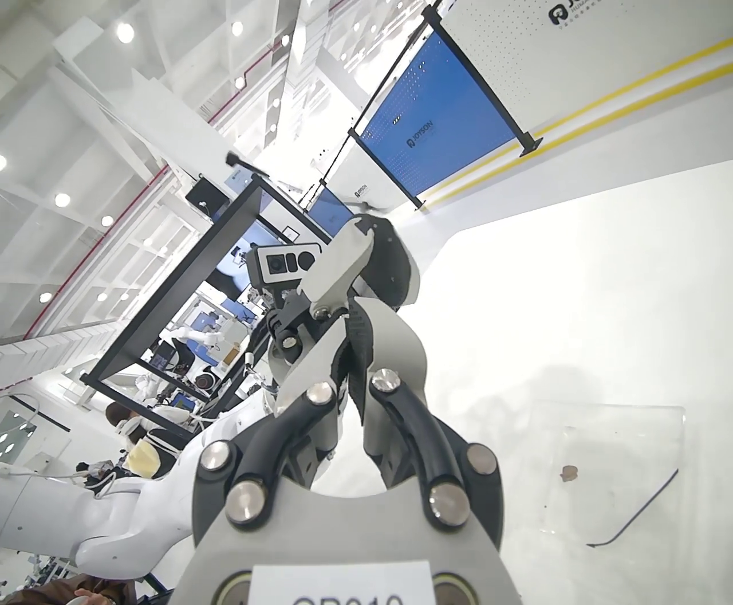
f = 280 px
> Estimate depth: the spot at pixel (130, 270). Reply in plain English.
Looking through the camera, the spot at pixel (130, 270) is about 4.05 metres away.
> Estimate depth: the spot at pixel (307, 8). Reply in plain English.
Looking through the camera, the spot at pixel (307, 8) is about 2.94 metres away.
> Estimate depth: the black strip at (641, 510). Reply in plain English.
Looking through the camera, the black strip at (641, 510) is about 0.16 metres away.
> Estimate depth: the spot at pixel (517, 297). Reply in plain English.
Looking through the camera, the spot at pixel (517, 297) is about 0.36 metres away.
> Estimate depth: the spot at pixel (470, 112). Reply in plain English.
Looking through the camera, the spot at pixel (470, 112) is about 2.00 metres away.
